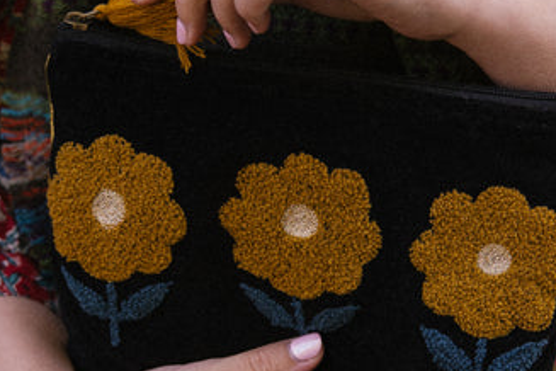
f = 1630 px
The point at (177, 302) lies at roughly 746 mm from the camera.
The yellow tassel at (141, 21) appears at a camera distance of 716 mm.
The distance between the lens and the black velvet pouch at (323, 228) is 718 mm.
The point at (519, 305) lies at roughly 693 mm from the camera.
